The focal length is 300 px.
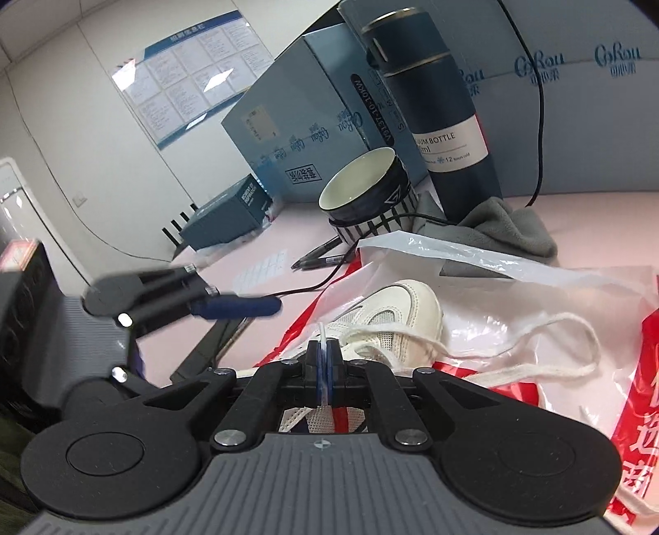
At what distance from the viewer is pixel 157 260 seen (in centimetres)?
187.9

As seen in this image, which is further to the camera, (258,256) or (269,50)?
(269,50)

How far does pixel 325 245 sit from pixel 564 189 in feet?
1.072

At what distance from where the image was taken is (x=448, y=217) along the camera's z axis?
0.288 meters

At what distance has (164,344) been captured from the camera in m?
0.508

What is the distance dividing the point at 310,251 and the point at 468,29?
0.374m

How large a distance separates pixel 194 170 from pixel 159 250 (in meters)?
0.610

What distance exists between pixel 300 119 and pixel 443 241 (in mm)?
362

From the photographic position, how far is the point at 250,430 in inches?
2.27

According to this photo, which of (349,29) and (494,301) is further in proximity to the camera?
(349,29)

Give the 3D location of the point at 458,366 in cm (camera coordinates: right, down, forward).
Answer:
(9.5, 6.3, 18.7)

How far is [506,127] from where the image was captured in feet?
0.806

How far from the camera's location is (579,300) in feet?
0.479

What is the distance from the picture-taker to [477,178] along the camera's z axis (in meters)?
0.242

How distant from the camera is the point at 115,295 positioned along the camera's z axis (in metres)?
0.172

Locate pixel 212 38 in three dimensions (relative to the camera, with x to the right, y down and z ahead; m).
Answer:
(-0.840, -1.861, 1.787)

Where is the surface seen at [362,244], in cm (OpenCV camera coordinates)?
(4.5, -3.0, 31.2)

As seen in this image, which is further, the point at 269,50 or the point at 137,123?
the point at 269,50

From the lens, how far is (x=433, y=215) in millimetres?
297

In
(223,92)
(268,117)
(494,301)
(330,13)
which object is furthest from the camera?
(223,92)

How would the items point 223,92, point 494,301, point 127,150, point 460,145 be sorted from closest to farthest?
1. point 494,301
2. point 460,145
3. point 127,150
4. point 223,92

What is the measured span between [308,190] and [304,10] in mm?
2794

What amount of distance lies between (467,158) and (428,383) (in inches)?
8.75
